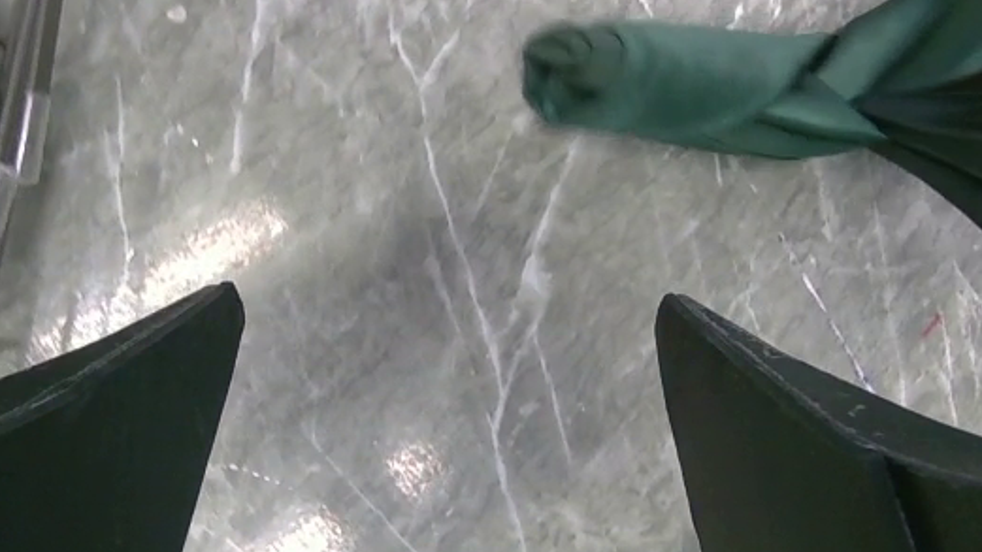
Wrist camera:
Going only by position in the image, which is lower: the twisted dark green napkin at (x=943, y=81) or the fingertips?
the fingertips
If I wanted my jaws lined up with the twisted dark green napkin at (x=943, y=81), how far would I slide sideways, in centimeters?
right 19.0 centimeters
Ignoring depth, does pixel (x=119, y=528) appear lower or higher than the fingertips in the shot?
lower
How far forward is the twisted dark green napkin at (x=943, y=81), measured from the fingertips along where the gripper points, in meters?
0.147 meters
